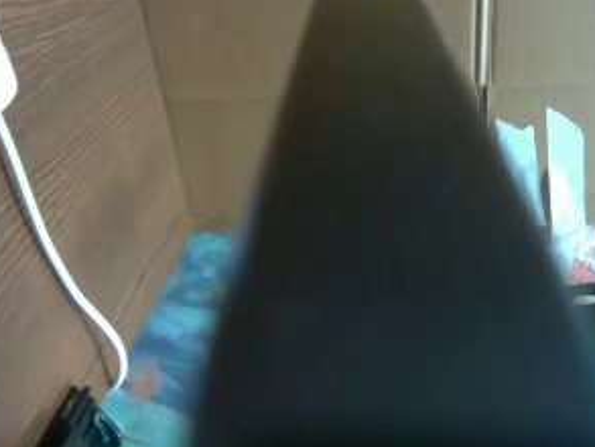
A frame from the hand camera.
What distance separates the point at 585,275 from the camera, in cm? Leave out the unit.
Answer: 98.2
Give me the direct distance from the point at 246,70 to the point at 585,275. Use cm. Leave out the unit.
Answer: 59.2
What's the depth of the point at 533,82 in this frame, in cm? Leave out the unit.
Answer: 84.3
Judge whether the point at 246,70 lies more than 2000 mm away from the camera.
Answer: nope
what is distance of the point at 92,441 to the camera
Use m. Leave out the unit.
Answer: 0.661
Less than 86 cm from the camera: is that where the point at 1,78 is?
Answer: yep
